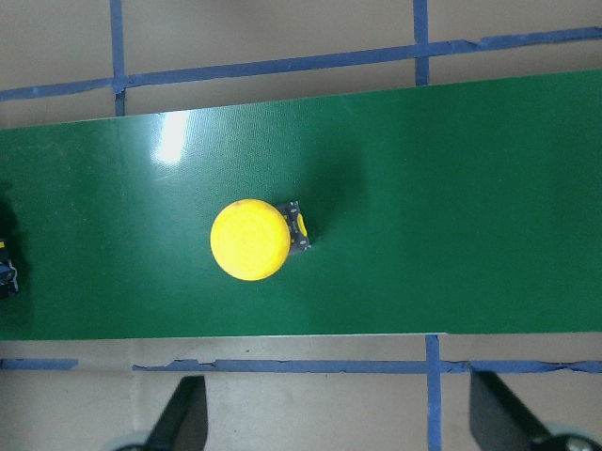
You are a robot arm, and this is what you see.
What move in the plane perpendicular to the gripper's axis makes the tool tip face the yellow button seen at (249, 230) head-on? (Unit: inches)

Left 1 inch; up 2 inches

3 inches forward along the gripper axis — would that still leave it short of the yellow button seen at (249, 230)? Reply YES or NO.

NO

